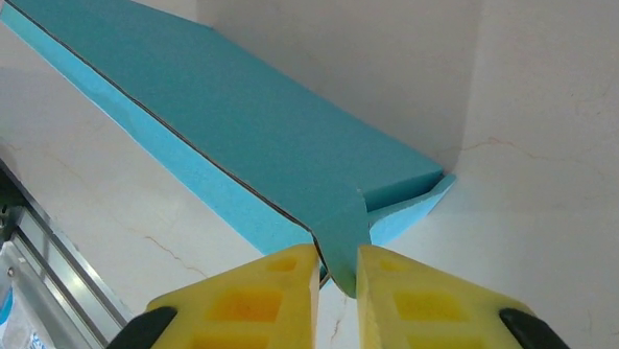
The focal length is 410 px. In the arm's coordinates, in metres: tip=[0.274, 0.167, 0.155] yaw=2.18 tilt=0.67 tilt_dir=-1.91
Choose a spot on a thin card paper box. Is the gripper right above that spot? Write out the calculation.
Thin card paper box: at (286, 166)
Going straight down, the gripper lands at: (343, 260)
Gap right in the picture ≈ -0.029 m
Gap up in the picture ≈ 0.019 m
Picture right, in the arm's axes = (cos(yaw), sin(yaw)) = (cos(2.18), sin(2.18)) = (-0.572, 0.820)
Picture up, in the arm's axes = (-sin(yaw), cos(yaw)) = (-0.820, -0.572)
Move = gap right * picture right + gap up * picture up = -0.029 * (-0.572, 0.820) + 0.019 * (-0.820, -0.572) = (0.001, -0.035) m
Target = tip + move = (0.274, 0.167) + (0.001, -0.035) = (0.275, 0.132) m
Distance to move = sqrt(0.001^2 + (-0.035)^2) = 0.035 m
Lined up (within 0.02 m)? 0.035 >= 0.02, so no
